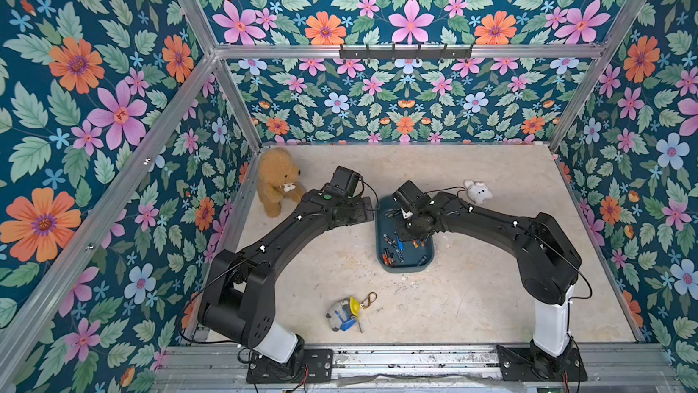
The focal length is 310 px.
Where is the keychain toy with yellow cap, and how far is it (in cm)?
(343, 314), 79.1 cm
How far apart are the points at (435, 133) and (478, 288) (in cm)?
60.9
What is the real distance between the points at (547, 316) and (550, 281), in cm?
13.2
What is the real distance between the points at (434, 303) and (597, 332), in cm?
42.3
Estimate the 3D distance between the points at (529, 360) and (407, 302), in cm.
32.2
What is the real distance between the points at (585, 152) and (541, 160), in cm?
14.9
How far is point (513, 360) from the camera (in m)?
0.745
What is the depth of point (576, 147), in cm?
112.8
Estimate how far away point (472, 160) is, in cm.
119.4
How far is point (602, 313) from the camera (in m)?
0.837
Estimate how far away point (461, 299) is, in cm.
85.8
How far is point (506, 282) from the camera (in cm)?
88.9
